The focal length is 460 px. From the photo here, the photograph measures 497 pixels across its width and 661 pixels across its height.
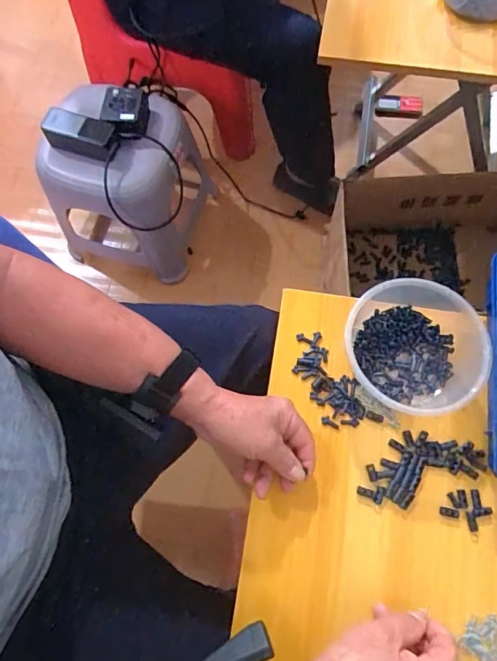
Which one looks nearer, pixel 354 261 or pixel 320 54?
pixel 320 54

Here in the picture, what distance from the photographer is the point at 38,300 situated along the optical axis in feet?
1.242

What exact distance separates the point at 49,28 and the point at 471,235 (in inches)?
55.05

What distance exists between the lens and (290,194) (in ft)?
3.806

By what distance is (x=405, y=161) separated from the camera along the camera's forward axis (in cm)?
125.7

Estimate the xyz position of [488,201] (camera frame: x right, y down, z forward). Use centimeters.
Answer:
(54.7, -29.4, 103.7)

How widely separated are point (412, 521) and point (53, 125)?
884 millimetres

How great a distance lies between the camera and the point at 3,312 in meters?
0.367

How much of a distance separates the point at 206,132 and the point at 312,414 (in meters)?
0.917

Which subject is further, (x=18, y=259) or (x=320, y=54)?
(x=320, y=54)

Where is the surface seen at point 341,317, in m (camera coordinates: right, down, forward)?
(0.110, -0.015, 0.539)

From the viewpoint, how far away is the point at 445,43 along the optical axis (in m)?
0.728

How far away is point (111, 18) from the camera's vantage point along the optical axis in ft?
3.131

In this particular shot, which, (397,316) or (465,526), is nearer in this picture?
(465,526)

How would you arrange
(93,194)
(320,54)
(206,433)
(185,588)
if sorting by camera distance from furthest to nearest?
1. (93,194)
2. (320,54)
3. (185,588)
4. (206,433)

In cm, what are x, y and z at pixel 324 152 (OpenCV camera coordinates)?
(17.3, -40.6, 103.5)

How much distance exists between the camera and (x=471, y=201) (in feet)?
3.450

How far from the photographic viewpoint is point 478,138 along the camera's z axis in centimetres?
100.0

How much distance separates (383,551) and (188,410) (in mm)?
245

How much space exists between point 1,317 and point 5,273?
3.5 centimetres

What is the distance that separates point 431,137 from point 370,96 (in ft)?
0.712

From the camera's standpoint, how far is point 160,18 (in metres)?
0.906

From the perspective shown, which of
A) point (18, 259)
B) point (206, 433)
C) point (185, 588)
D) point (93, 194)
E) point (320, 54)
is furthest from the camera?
point (93, 194)
